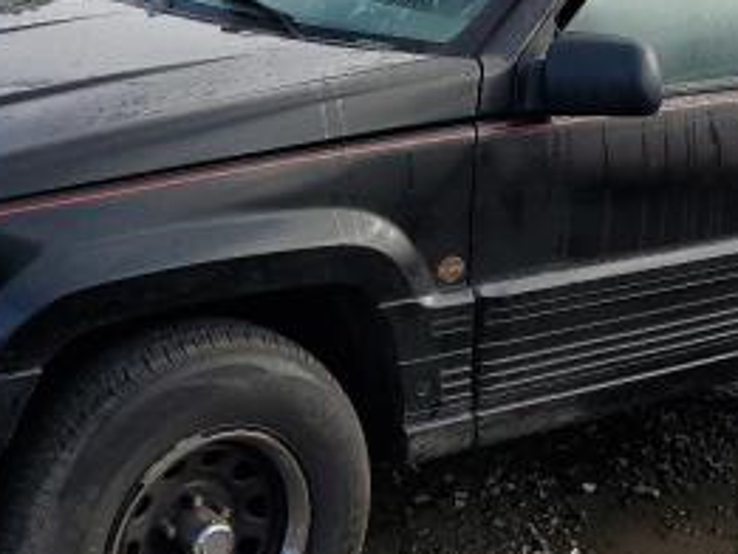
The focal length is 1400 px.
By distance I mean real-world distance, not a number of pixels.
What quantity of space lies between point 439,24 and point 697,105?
682mm

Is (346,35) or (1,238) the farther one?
(346,35)

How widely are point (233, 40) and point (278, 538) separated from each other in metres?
1.09

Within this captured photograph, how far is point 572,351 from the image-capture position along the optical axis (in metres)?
3.22

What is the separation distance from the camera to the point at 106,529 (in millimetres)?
2621

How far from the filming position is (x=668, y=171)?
10.7 feet

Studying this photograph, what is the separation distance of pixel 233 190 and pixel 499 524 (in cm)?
152

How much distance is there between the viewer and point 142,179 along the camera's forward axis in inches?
101

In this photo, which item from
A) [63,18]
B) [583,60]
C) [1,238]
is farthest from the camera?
[63,18]

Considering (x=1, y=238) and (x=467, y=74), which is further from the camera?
(x=467, y=74)

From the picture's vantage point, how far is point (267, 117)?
2.68m

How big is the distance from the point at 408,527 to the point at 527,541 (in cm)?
31

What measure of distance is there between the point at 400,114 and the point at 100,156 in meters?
0.64

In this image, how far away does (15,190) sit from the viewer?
2.45 meters

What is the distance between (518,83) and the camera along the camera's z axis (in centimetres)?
297

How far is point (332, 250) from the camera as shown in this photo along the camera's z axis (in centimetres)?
274

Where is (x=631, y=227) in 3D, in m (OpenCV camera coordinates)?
(0.61, -0.12, 3.23)

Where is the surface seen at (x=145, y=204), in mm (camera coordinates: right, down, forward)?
(-407, -133, 2550)

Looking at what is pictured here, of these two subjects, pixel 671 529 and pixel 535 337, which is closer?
pixel 535 337

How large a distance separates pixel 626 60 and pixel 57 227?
1190mm

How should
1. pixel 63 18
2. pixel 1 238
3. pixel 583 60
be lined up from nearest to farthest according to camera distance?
pixel 1 238 → pixel 583 60 → pixel 63 18

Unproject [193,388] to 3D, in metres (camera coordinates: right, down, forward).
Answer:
(-0.33, 0.20, 2.63)

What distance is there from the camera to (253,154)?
8.74 ft
